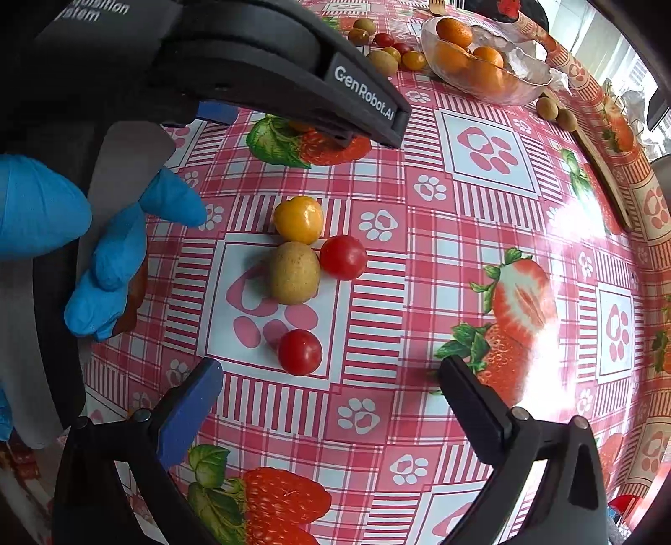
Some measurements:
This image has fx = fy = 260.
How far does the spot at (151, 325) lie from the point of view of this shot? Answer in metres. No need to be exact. 0.13 metres.
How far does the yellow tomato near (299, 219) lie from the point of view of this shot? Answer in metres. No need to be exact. 0.11 metres.
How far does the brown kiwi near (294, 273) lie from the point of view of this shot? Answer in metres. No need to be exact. 0.10 metres.
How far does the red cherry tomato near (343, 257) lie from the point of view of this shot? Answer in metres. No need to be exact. 0.11 metres.
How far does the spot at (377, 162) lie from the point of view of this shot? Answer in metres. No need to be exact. 0.14 metres.
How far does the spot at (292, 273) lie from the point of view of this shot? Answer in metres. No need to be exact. 0.10 metres.
